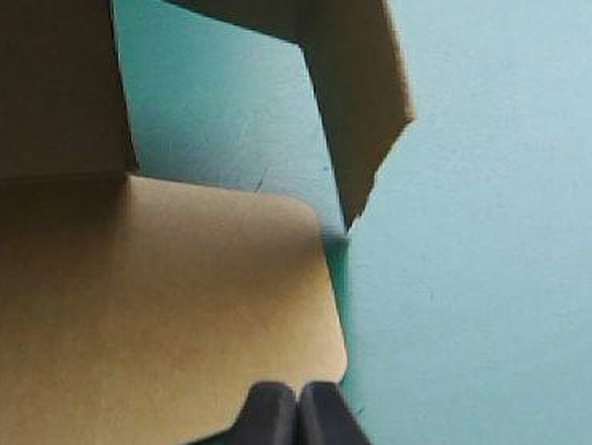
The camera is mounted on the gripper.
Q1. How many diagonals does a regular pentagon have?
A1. A regular pentagon has five diagonals.

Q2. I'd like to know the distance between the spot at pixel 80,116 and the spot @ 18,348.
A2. 12.6 centimetres

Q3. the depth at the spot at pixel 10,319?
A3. 33.4 centimetres

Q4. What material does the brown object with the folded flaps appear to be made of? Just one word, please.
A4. Cardboard

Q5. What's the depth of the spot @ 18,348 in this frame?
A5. 32.2 centimetres

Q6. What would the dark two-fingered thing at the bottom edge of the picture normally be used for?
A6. It is normally used for gripping and picking up objects.

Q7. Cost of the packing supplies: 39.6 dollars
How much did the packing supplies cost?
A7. The packing supplies cost 39.6 dollars.

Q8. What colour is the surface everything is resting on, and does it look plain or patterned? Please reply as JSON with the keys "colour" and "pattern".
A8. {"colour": "light blue-green", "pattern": "plain"}

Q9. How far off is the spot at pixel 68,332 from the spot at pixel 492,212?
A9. 21.1 centimetres

